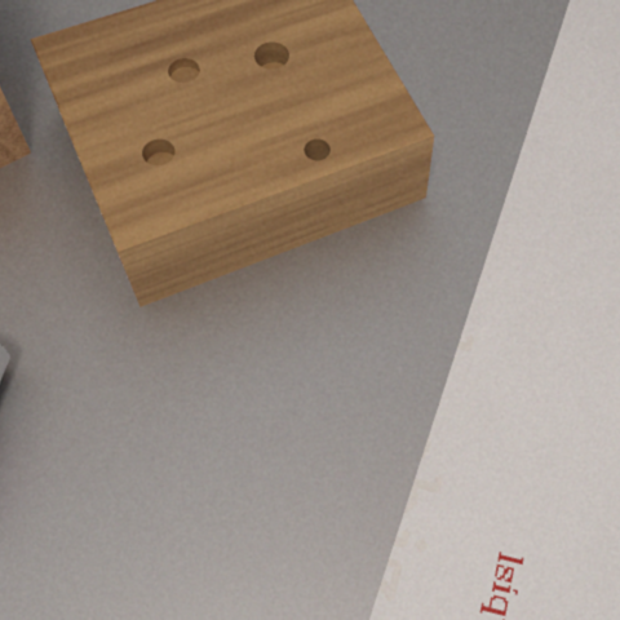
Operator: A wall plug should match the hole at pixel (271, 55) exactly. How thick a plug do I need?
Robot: 0.4 in
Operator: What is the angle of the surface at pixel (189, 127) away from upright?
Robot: 90°
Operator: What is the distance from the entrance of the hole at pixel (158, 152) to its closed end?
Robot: 0.3 in
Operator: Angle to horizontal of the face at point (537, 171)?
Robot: 0°
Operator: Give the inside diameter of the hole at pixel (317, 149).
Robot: 0.3 in
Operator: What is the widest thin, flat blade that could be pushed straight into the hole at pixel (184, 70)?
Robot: 0.4 in
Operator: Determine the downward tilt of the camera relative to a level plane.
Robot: 63°
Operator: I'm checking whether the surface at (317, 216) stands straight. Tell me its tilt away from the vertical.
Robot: 0°
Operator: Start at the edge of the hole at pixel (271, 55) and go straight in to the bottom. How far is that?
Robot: 0.4 in
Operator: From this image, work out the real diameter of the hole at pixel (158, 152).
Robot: 0.4 in
